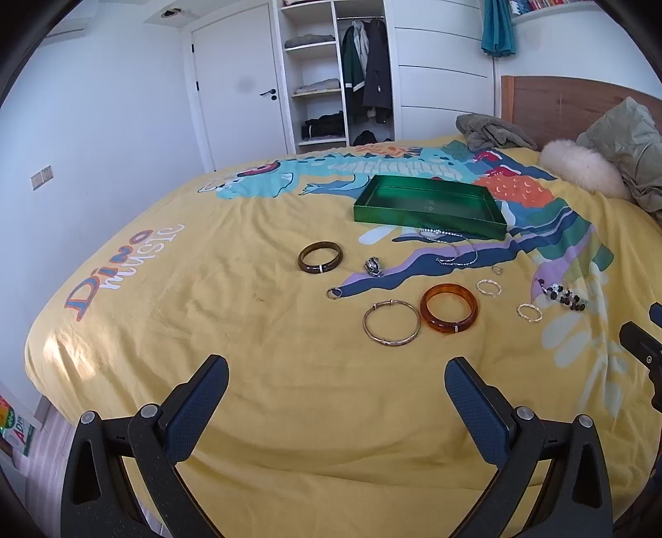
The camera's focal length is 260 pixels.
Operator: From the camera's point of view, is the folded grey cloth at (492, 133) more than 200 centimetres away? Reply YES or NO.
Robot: NO
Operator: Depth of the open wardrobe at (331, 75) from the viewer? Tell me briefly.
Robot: It's about 163.7 centimetres away.
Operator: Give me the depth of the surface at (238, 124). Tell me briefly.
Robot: Estimated at 197.3 centimetres.
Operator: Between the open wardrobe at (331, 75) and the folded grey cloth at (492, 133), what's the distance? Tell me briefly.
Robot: roughly 161.7 centimetres
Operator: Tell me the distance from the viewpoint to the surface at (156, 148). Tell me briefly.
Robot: About 154.0 centimetres.
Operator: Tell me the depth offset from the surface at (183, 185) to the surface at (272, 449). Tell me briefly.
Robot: Approximately -97.9 centimetres.
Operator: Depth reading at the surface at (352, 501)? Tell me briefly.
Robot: About 14.3 centimetres from the camera.
